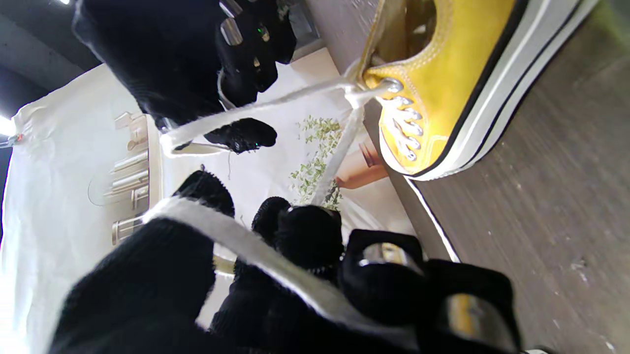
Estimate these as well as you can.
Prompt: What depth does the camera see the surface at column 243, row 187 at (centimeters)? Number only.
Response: 61.3

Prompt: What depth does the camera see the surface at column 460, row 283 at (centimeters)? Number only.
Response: 6.4

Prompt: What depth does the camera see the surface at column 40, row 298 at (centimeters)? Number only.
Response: 60.1

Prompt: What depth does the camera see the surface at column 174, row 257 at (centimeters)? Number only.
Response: 6.2

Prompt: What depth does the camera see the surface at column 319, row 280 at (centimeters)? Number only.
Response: 7.0

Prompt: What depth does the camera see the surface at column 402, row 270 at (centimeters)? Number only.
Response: 6.3

